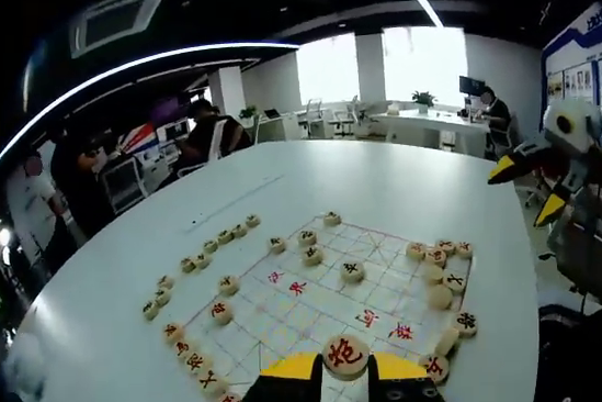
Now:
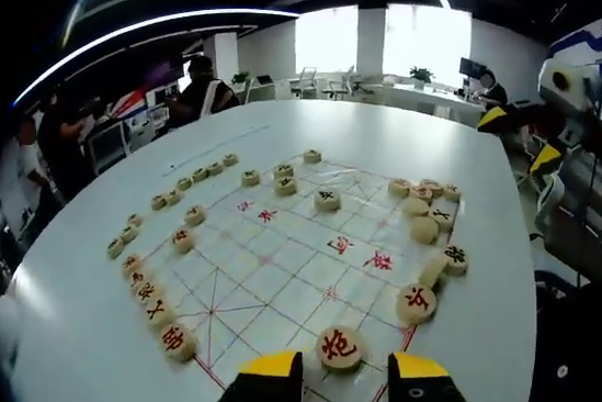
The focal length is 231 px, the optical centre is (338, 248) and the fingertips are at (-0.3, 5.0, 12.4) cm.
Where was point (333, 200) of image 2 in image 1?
[358, 272]
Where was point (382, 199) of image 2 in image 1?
[400, 265]
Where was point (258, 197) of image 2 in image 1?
[286, 266]
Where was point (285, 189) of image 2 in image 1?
[312, 260]
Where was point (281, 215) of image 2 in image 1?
[311, 288]
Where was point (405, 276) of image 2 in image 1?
[424, 346]
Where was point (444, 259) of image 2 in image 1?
[457, 329]
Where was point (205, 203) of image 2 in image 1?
[237, 273]
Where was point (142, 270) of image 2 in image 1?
[185, 340]
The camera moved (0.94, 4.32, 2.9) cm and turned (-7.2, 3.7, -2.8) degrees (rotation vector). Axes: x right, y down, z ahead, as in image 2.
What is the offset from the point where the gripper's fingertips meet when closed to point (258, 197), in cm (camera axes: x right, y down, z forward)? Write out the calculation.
Same point in image 1: (286, 266)
Lens distortion: too large to triangulate
Depth by eye ≈ 25.1 cm
Right of the camera ≈ -9.2 cm
Down from the camera ≈ -5.9 cm
Offset = (right, down, depth) − fingertips = (-9.2, -5.9, 25.1) − (-0.3, 5.0, 12.4) = (-8.9, -10.9, 12.7) cm
Would the fingertips close on that exact spot? no
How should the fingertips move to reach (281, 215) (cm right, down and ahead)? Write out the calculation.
Same point in image 1: (311, 288)
Lens distortion: small
With the camera's turn undone = (311, 288) rotated by (7.2, -3.7, 2.8) degrees = (295, 257)
Shift in y = 257 − 215 = 42 px
Pixels from centre = 257 − 248 = 9 px
Depth = (focal length × move down − pixels from centre × move ahead) / shift = (231 × 4.32 − 9 × 2.9) / 42 = (997.92 − 26.1) / 42 = 971.82 / 42 = 23.1 cm
Right of the camera = (x − centre x) × depth / focal length = (281 − 338) × 23.1 / 231 = -5.7 cm
Down from the camera = (y − centre y) × depth / focal length = (215 − 248) × 23.1 / 231 = -3.3 cm
Offset = (right, down, depth) − fingertips = (-5.7, -3.3, 23.1) − (-0.3, 5.0, 12.4) = (-5.4, -8.3, 10.7) cm
Would the fingertips close on that exact spot? no
